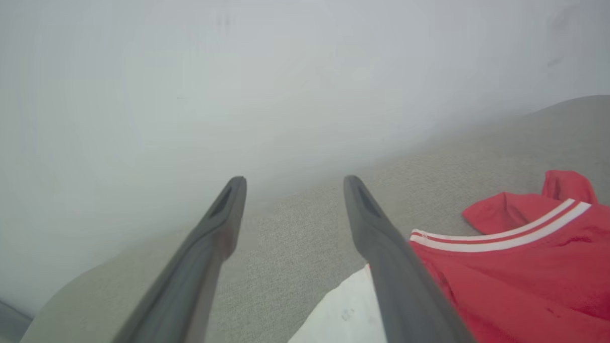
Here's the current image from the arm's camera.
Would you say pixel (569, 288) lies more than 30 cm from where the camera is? no
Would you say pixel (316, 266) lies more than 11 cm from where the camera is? yes
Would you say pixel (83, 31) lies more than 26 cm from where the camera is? yes
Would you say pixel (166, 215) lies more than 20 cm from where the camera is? yes
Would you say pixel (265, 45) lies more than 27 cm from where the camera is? yes
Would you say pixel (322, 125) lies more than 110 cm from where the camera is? no
